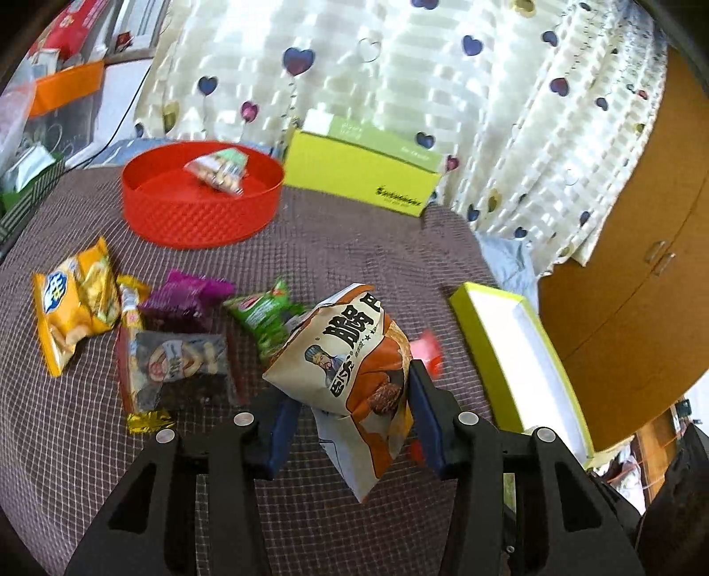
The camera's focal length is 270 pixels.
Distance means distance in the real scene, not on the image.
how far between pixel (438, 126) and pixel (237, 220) 51 cm
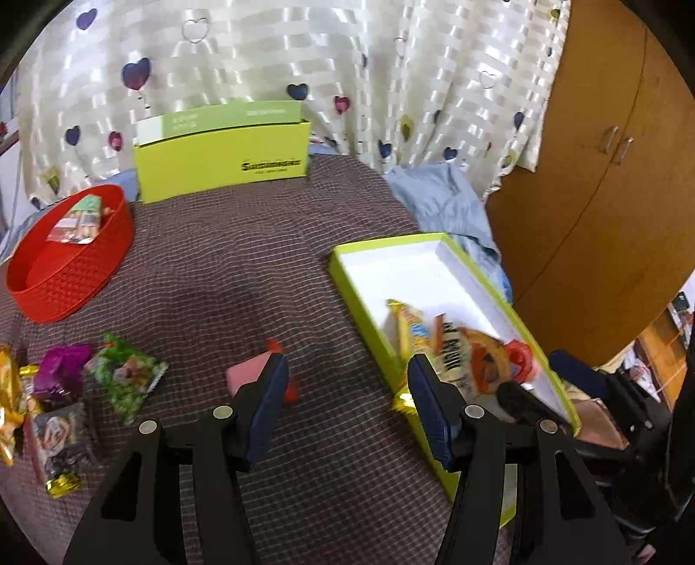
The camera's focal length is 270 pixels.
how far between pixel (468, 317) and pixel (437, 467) 16 cm
